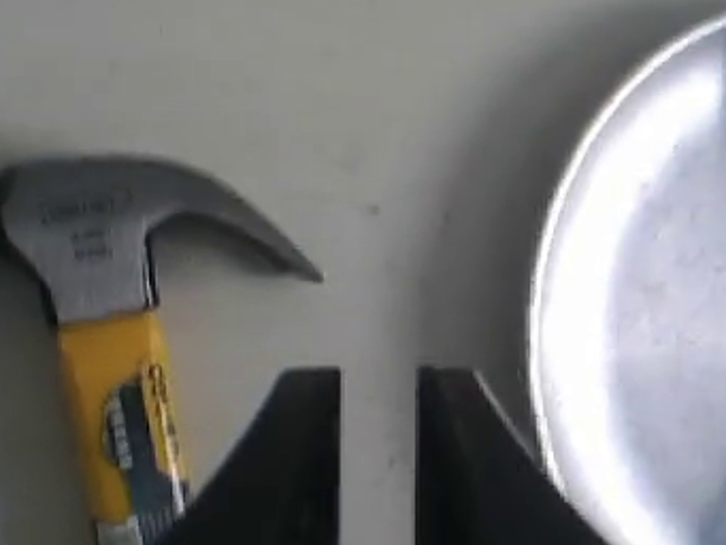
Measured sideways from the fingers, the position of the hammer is 7 centimetres to the left.
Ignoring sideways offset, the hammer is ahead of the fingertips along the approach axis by 12 centimetres.
